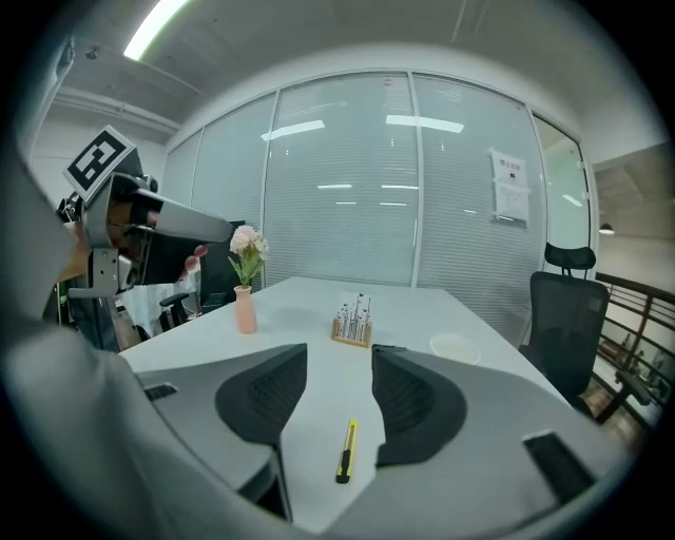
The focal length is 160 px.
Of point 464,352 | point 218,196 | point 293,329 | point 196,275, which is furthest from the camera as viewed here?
point 218,196

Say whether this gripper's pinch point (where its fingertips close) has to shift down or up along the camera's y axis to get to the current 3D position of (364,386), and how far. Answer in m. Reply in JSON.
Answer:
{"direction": "down", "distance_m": 0.175}

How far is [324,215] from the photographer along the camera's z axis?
102.3cm

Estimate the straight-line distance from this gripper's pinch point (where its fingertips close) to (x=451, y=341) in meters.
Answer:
0.31

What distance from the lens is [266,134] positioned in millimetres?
1014

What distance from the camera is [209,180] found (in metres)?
1.20

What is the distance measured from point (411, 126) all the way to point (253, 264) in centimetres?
123.1

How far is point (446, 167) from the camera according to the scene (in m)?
0.80

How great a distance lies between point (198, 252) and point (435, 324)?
64.0 centimetres

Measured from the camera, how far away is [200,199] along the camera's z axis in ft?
4.12

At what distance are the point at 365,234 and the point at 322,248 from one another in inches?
11.80

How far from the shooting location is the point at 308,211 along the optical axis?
104.1 cm

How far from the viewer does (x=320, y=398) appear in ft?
0.76

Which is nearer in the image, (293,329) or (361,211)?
(293,329)

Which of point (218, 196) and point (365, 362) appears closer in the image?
point (365, 362)

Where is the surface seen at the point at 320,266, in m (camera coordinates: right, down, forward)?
(-0.133, -0.003, 1.082)

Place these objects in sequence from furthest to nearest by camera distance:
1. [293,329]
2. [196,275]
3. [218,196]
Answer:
1. [218,196]
2. [196,275]
3. [293,329]

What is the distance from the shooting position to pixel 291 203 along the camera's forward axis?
1.06m

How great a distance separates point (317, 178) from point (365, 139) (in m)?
0.41

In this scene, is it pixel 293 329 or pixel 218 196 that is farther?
pixel 218 196

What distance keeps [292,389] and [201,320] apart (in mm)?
555

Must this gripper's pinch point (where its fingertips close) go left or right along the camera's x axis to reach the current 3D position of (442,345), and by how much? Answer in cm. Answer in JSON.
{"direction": "right", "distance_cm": 22.2}

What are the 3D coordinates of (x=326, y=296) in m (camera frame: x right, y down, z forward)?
(-0.062, 0.143, 0.743)

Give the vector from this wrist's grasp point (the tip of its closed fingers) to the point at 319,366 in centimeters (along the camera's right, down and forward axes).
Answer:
(-3.7, 16.3, 20.3)

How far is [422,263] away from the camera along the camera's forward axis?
936 millimetres

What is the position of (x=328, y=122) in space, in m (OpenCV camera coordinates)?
(-0.078, -1.027, 0.907)

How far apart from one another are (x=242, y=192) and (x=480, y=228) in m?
1.78
